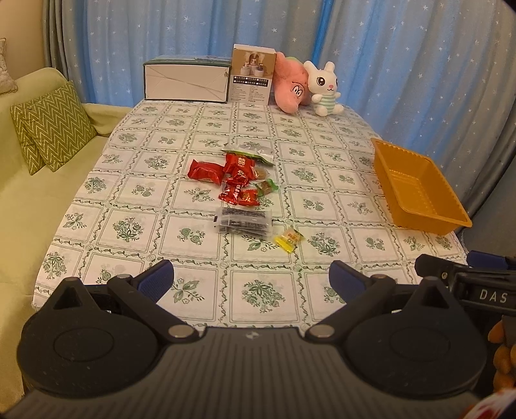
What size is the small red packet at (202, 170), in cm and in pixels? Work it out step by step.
True size ~ 6.2 cm
Opposite edges: (189, 168), (223, 175)
Apparent size = sqrt((223 - 189)**2 + (175 - 168)**2) = 35 px
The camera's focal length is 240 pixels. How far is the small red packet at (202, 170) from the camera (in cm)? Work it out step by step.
Depth = focal length * true size / apparent size = 240 * 6.2 / 35 = 42.5 cm
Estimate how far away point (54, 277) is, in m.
0.243
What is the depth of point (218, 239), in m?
0.343
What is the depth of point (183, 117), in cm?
60.2
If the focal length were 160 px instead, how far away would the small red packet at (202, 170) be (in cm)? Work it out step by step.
Depth = focal length * true size / apparent size = 160 * 6.2 / 35 = 28.3 cm
